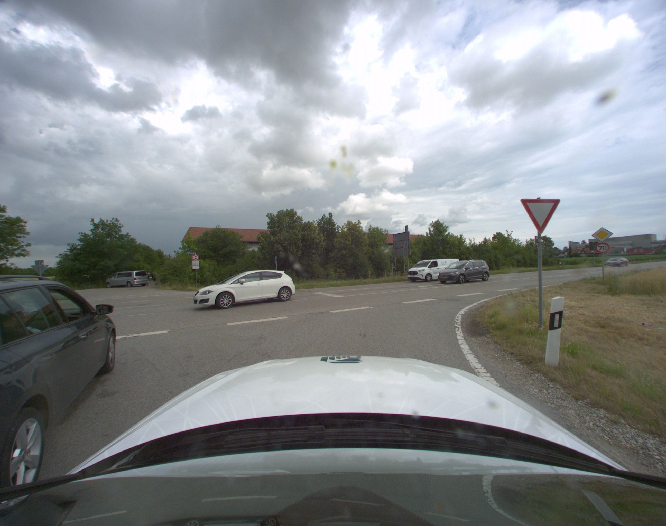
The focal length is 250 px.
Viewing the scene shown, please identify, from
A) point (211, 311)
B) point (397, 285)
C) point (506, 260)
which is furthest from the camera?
point (506, 260)

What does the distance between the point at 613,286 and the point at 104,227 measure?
48.6 m

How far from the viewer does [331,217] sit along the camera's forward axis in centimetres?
3786

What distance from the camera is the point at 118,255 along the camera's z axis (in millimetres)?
34013

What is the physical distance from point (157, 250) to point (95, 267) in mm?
33350

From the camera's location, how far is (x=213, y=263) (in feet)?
89.6

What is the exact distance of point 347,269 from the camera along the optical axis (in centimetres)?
2964

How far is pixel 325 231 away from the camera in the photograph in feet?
121

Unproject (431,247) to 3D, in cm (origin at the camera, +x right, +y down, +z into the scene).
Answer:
(1457, -212, 3862)

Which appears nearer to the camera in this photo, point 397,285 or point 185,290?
point 397,285

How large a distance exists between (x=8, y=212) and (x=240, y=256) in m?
18.6

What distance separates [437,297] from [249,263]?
23.3m

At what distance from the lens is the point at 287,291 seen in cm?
1139

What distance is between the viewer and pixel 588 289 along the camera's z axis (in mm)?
11531

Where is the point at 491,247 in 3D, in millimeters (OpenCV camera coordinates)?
(26200, -2382, 42546)

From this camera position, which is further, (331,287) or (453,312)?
(331,287)

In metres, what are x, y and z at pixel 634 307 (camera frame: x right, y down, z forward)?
(8.19, 1.25, 6.89)

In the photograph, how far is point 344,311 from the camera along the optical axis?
25.5 feet

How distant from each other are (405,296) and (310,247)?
18124mm

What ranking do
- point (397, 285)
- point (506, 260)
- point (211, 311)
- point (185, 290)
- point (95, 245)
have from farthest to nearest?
point (506, 260), point (95, 245), point (185, 290), point (397, 285), point (211, 311)

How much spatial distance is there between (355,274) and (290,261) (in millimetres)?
7797

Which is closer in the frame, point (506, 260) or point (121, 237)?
point (121, 237)

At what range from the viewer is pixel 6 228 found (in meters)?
18.6
